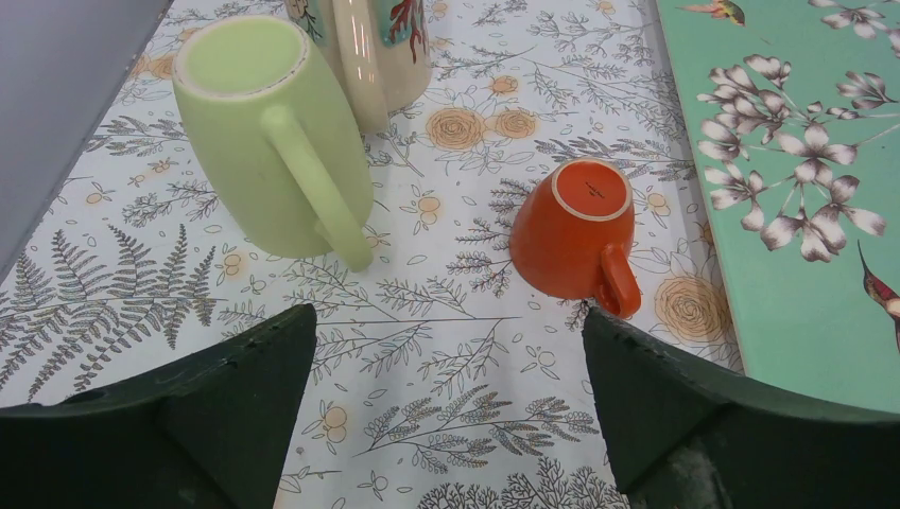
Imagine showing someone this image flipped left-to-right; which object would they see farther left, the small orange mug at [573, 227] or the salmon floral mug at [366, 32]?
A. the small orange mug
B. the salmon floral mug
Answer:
A.
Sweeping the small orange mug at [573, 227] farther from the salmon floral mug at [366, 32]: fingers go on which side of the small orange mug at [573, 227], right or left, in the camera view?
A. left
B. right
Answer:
A.
